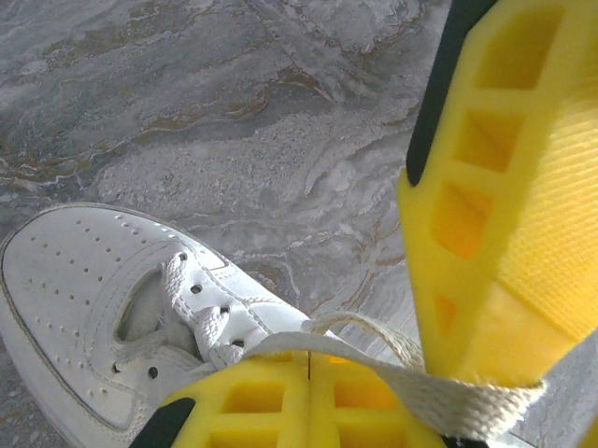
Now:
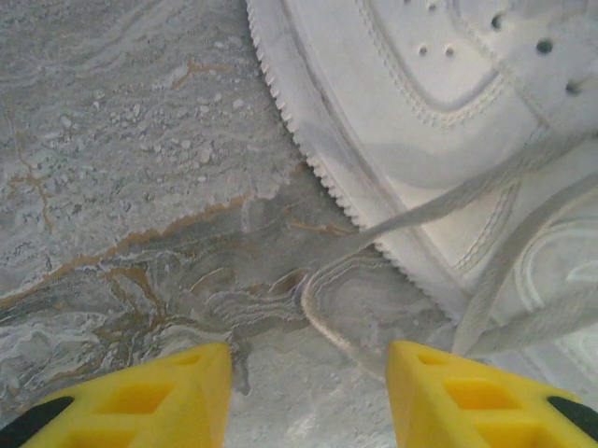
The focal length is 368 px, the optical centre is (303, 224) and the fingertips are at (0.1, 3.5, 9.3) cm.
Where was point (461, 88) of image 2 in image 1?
[124, 413]
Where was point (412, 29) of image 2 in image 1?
[78, 382]
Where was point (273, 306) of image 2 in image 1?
out of view
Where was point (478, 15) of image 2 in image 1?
[102, 368]
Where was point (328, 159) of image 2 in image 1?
out of view
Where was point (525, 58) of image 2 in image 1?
[144, 383]
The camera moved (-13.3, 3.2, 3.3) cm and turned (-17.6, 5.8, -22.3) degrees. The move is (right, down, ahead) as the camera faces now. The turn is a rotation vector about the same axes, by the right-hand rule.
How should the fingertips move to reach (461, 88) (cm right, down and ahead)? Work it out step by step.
Match in image 1: (124, 413)
Lens distortion: small
Corrected for the turn = (124, 413) rotated by (17.6, -5.8, 22.3) degrees = (54, 211)
Disparity in x = 54 - 461 = -407 px
Pixels from centre = 54 - 303 = -249 px
Depth = (focal length × move right - pixels from centre × move ahead) / disparity = (368 × (-13.3) - (-249) × 3.3) / (-407) = (-4894.4 - (-821.7)) / (-407) = -4072.7 / (-407) = 10.0 cm
Right of the camera = (x - centre x) × depth / focal length = (461 - 303) × 10.0 / 368 = 4.3 cm
Down from the camera = (y - centre y) × depth / focal length = (88 - 224) × 10.0 / 368 = -3.7 cm
From the fingertips = (right, down, depth) - fingertips = (4.3, -3.7, 10.0) - (0.1, 3.5, 9.3) = (4.2, -7.2, 0.7) cm
Between the fingers? no
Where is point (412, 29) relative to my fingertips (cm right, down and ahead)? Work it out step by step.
Match in image 1: (78, 382)
Lens distortion: small
Corrected for the turn = (78, 382) rotated by (17.6, -5.8, 22.3) degrees = (12, 166)
Disparity in x = 12 - 412 = -400 px
Pixels from centre = 12 - 303 = -291 px
Depth = (focal length × move right - pixels from centre × move ahead) / disparity = (368 × (-13.3) - (-291) × 3.3) / (-400) = (-4894.4 - (-960.3)) / (-400) = -3934.1 / (-400) = 9.8 cm
Right of the camera = (x - centre x) × depth / focal length = (412 - 303) × 9.8 / 368 = 2.9 cm
Down from the camera = (y - centre y) × depth / focal length = (29 - 224) × 9.8 / 368 = -5.2 cm
From the fingertips = (right, down, depth) - fingertips = (2.9, -5.2, 9.8) - (0.1, 3.5, 9.3) = (2.8, -8.7, 0.5) cm
Between the fingers? no
